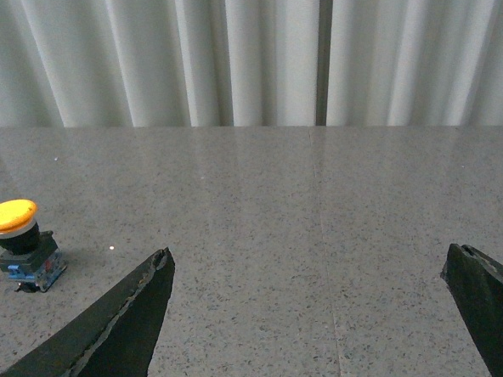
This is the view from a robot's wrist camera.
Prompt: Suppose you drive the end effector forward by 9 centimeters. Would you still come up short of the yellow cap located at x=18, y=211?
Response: yes

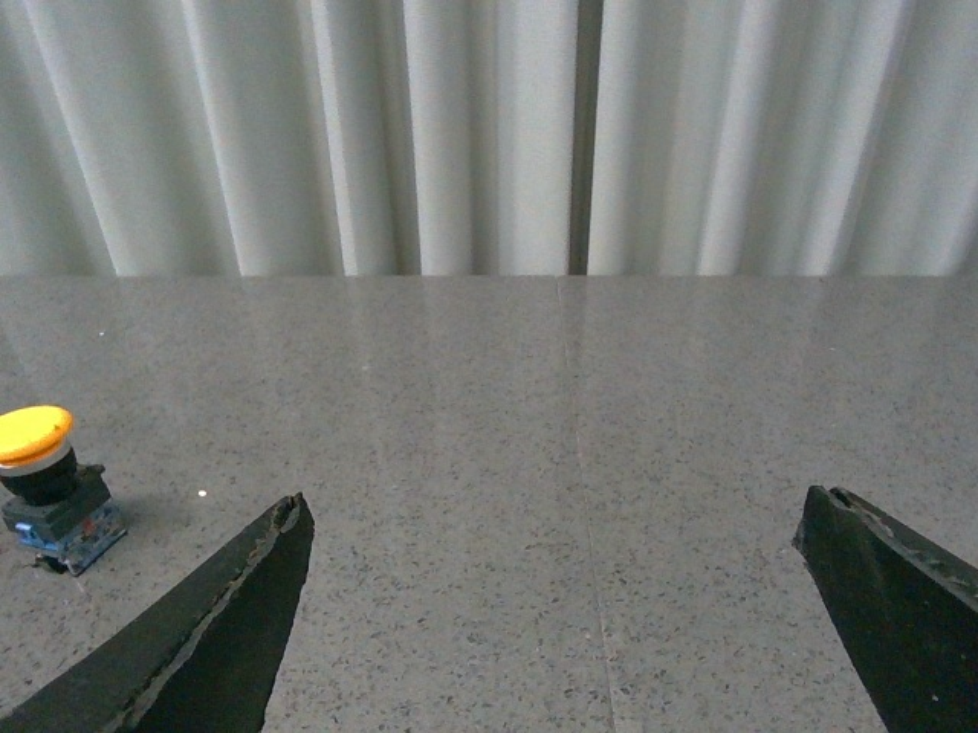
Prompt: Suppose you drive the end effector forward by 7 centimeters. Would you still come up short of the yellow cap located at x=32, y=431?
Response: yes

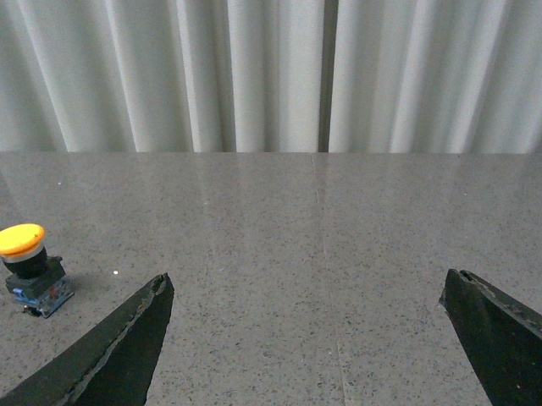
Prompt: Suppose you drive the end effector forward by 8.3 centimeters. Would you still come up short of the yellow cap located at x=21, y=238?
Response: yes

